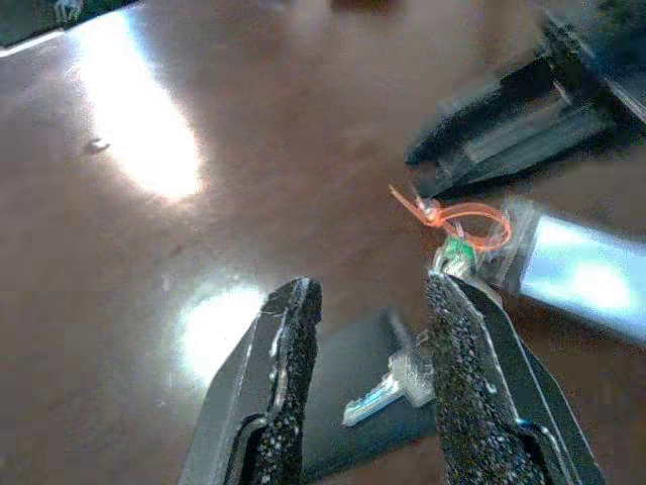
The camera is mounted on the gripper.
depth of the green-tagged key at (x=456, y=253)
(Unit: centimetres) 23.5
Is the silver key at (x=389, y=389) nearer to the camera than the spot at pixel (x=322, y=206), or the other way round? silver key at (x=389, y=389)
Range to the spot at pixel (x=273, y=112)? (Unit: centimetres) 35.1
